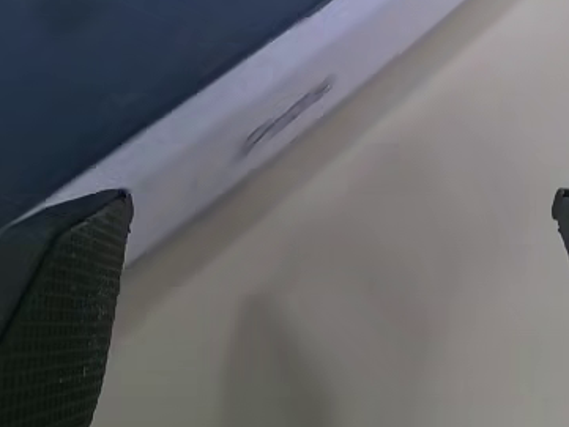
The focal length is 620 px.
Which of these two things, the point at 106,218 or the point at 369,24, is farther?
the point at 369,24

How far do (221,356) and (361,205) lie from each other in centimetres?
4.8

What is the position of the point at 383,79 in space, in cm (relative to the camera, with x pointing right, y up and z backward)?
(2.7, 3.7, -16.8)

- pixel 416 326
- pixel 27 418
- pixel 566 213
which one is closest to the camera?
pixel 27 418

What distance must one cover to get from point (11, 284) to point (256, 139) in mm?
81

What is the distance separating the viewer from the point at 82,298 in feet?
0.265

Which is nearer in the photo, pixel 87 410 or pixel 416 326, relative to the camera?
pixel 87 410

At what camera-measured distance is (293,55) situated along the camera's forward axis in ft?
0.433

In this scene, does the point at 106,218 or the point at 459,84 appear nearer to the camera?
the point at 106,218

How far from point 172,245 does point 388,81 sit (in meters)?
0.073

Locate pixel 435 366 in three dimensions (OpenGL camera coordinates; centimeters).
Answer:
(3.1, -3.1, -13.1)

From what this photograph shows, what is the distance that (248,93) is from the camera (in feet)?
0.418

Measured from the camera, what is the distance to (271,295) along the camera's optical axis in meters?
0.141

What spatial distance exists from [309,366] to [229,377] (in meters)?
0.017

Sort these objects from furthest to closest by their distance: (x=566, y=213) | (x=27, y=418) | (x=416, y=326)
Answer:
(x=416, y=326)
(x=566, y=213)
(x=27, y=418)

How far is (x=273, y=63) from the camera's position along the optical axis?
13.1 cm

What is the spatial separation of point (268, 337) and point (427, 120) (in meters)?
0.071

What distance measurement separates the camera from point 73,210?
8.6cm

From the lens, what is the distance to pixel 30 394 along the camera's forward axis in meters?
0.066

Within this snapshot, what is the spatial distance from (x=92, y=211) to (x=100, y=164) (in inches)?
1.39

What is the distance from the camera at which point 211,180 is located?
0.140 m

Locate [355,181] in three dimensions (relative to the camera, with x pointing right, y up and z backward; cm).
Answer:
(1.8, 0.8, -15.4)

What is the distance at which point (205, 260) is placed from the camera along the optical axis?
142 mm
